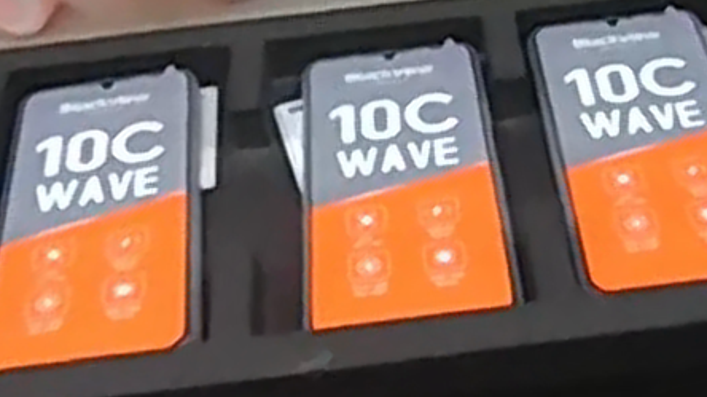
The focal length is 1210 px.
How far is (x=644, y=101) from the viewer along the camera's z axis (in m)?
0.50

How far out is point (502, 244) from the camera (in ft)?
1.48

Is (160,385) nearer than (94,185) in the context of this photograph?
Yes

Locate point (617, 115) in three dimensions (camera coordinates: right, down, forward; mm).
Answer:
(111, -35, 500)

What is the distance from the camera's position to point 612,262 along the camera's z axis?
0.44 meters

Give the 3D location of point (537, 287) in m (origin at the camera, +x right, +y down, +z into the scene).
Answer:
(0.066, 0.032, 0.427)

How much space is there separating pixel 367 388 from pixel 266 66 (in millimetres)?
196

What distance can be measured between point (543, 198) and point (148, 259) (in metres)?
0.15

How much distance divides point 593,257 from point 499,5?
0.531 ft

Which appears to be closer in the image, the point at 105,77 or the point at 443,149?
the point at 443,149

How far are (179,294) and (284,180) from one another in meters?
0.08

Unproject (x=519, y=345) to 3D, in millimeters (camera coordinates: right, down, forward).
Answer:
(56, 50, 406)

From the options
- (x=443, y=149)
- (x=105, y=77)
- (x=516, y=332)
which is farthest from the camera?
(x=105, y=77)

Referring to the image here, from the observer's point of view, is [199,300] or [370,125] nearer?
[199,300]

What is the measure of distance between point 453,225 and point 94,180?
0.508 feet

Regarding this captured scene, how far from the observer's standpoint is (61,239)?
19.33 inches

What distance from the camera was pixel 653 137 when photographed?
486mm

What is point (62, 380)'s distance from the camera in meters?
0.42

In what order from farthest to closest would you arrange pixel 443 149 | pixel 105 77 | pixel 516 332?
pixel 105 77, pixel 443 149, pixel 516 332

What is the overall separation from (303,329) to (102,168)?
5.44 inches

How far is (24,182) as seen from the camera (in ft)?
1.71

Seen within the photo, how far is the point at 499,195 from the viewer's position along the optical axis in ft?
1.56

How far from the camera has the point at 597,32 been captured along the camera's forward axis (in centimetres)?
54.1
